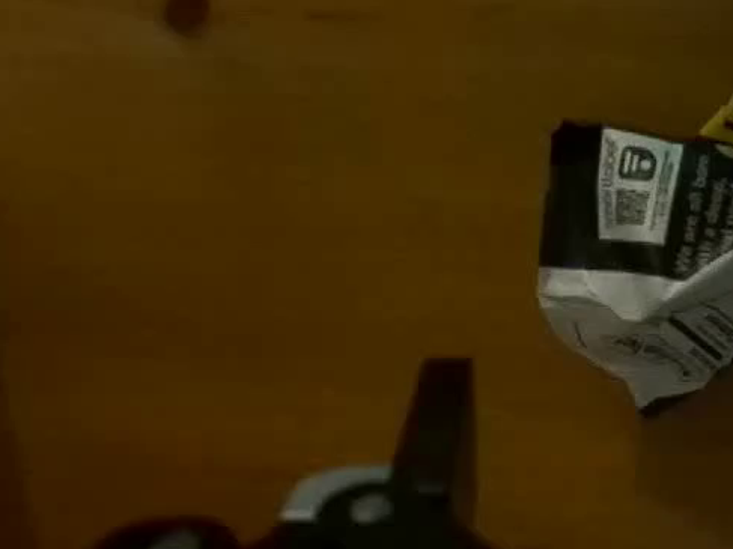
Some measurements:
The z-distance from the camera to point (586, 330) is 0.318 metres.
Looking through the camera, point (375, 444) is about 0.412 metres away.
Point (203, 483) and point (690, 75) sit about 0.240 metres from each other.
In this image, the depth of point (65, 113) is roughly 0.444 metres.
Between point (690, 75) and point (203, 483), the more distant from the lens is point (203, 483).
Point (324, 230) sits 0.408 metres from the camera.
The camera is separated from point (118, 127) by 0.436 metres.
